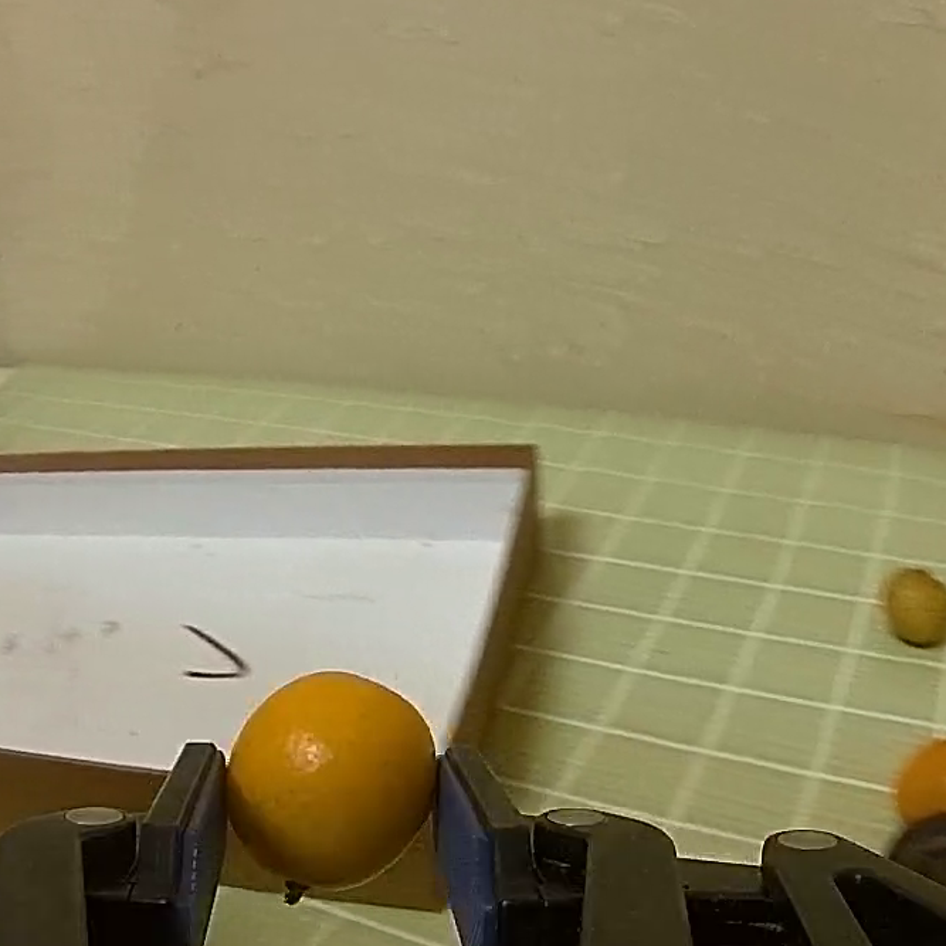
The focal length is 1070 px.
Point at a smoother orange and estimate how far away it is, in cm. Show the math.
Pixel: (331, 775)
Edges: (259, 865), (400, 697)
Span in pixels = √((400 - 259)² + (865 - 697)²) = 219 px
Actual span ≈ 2.9 cm
Depth = focal length × actual span / span in pixels = 1070 × 2.9 / 219 = 14.2 cm
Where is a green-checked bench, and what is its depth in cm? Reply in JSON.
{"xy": [732, 559], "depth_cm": 41.3}
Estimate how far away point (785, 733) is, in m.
0.32
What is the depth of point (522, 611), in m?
0.40
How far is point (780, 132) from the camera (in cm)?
45.8
